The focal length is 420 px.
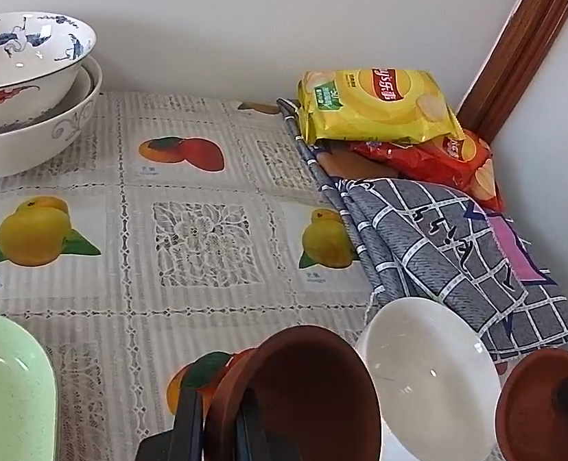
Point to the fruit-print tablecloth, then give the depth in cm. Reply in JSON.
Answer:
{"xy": [193, 243], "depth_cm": 32.1}

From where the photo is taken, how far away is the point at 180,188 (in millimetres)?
357

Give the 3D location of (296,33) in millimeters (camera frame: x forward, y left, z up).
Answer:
(489, -23, 247)

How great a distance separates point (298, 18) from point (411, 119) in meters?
0.184

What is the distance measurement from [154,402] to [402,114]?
0.378 meters

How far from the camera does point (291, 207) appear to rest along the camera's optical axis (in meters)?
0.389

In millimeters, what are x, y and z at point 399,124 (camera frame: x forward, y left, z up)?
(442, -128, 118)

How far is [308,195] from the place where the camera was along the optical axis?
1.377ft

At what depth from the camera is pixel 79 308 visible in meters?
0.248

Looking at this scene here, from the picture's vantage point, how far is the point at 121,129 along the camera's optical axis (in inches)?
15.52

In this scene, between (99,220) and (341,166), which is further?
(341,166)

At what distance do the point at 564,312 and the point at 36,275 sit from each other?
0.506 meters

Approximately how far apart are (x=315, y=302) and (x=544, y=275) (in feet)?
1.013

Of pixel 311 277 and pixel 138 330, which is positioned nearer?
pixel 138 330

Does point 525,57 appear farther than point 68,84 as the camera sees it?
Yes

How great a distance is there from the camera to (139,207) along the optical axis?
0.324 meters

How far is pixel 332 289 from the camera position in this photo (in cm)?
34.3

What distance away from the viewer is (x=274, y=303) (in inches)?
12.22
